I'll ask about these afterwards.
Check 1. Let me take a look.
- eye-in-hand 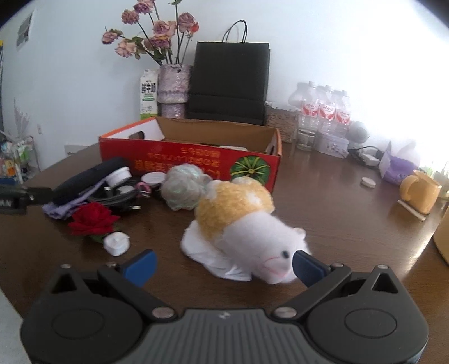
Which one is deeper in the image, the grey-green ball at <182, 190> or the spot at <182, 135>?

The spot at <182, 135> is farther.

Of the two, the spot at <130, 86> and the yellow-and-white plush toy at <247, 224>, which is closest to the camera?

The yellow-and-white plush toy at <247, 224>.

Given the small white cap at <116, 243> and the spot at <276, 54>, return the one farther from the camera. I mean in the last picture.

That's the spot at <276, 54>.

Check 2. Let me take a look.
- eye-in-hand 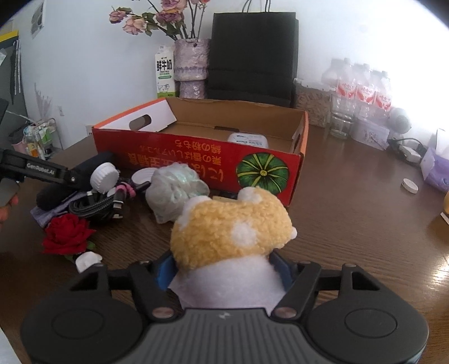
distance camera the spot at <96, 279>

Somewhere near 7.3 cm.

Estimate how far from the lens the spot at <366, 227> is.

21.9 cm from the camera.

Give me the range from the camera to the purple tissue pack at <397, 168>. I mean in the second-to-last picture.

Close to 44.5 cm.

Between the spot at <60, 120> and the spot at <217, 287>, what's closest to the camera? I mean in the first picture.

The closer one is the spot at <217, 287>.

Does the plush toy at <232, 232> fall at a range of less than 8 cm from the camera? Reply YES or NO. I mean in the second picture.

NO

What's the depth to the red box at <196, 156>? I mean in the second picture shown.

Maybe 24.5 cm.

